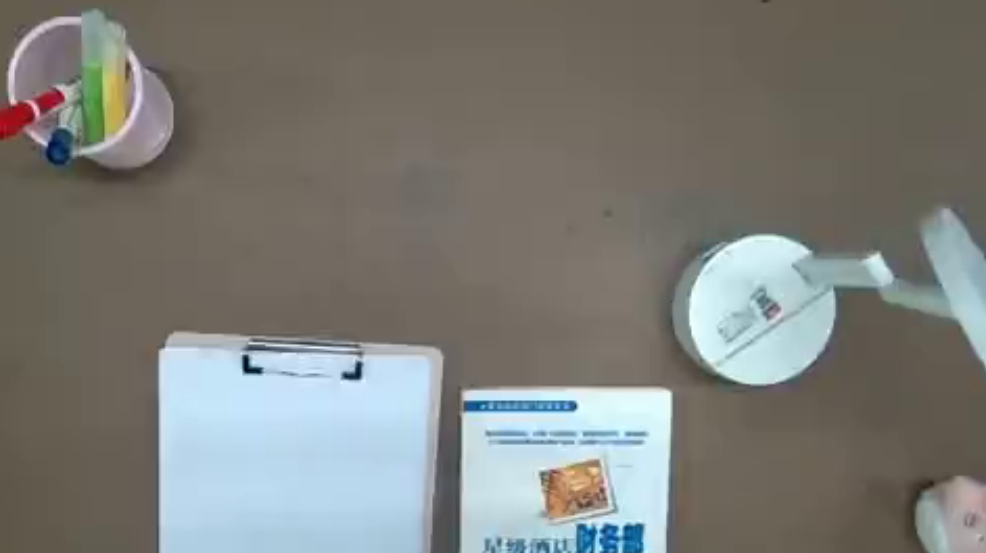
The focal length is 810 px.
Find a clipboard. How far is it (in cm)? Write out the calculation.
Pixel: (295, 441)
Edge pixels: (159, 514), (428, 528)
Size in the image = √((428 - 159)² + (528 - 514)²) = 269 px
True size ≈ 22.2 cm
Distance = focal length · true size / size in the image = 810 · 22.2 / 269 = 66.8 cm
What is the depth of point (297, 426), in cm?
65.4
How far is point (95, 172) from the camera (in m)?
0.64
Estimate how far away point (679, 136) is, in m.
0.64
